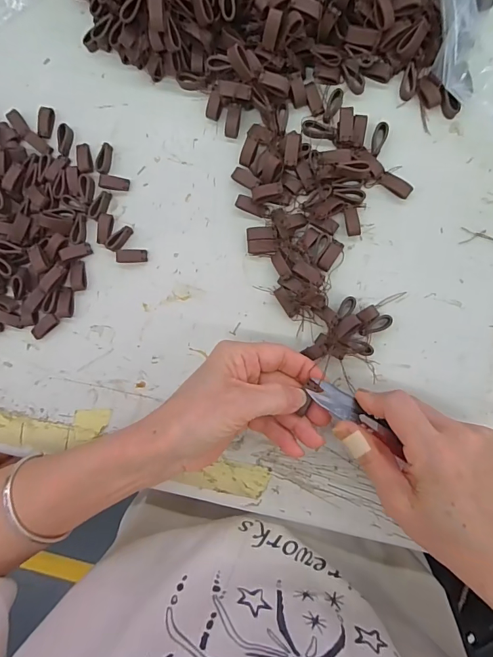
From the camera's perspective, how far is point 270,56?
0.894ft

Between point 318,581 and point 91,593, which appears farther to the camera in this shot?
point 318,581

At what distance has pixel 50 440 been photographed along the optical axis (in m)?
0.320

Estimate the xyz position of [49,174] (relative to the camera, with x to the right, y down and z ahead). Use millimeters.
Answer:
(-156, -123, 315)

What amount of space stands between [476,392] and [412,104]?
8.37 inches

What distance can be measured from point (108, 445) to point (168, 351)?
0.283 feet

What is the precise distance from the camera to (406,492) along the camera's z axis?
228mm

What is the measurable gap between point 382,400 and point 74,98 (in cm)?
32.8

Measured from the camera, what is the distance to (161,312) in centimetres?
31.2

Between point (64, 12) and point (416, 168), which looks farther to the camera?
point (64, 12)

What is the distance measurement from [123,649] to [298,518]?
13.2cm

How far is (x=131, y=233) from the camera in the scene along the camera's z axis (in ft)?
1.021

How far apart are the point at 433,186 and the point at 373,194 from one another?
0.139 feet

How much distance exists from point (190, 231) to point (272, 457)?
0.182 metres

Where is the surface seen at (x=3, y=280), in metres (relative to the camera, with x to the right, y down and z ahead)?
(-0.191, -0.039, 0.315)

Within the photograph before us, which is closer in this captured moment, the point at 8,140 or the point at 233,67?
the point at 233,67

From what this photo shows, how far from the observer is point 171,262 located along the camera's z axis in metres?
0.312

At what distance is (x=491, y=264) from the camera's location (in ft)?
0.920

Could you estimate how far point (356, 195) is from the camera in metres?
0.290

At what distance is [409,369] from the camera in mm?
289

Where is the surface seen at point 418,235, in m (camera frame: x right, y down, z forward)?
(0.125, -0.068, 0.287)
